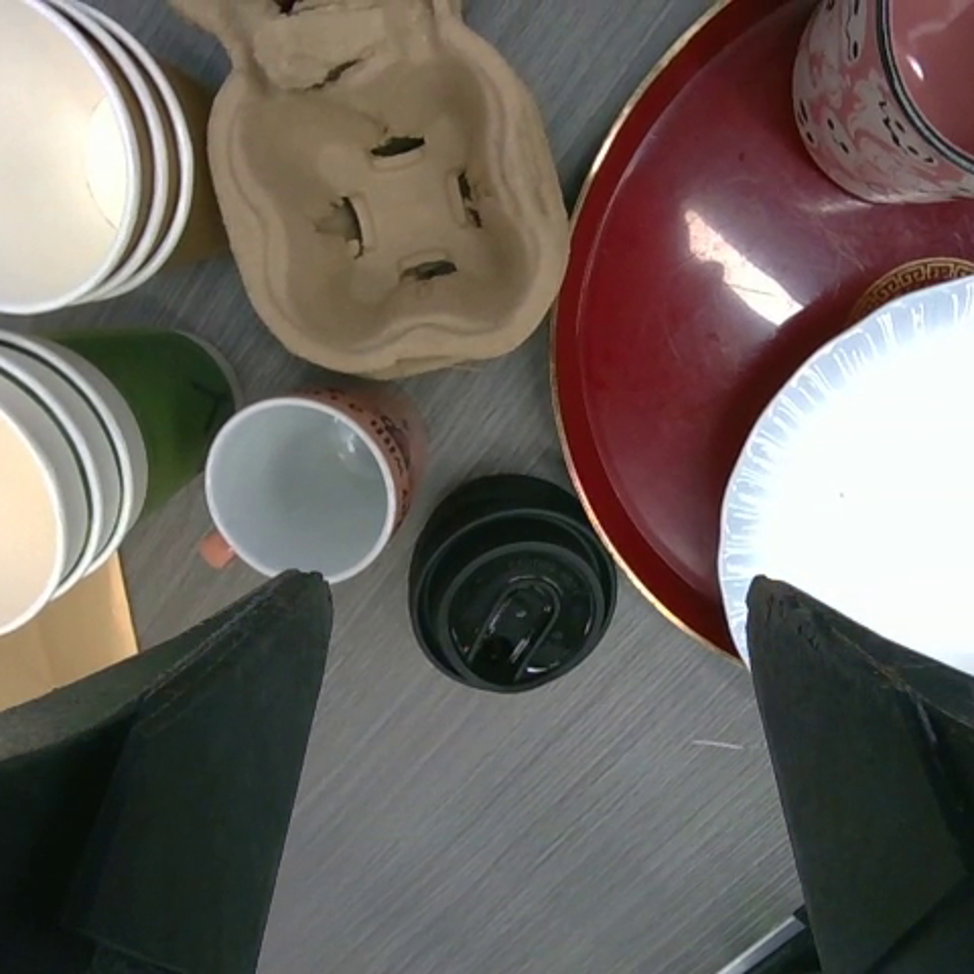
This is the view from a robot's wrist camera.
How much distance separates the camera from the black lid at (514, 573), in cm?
31.9 cm
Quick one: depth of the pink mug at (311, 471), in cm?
29.4 cm
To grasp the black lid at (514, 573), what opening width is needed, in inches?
3.3 in
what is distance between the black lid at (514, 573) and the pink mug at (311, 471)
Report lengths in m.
0.087 m
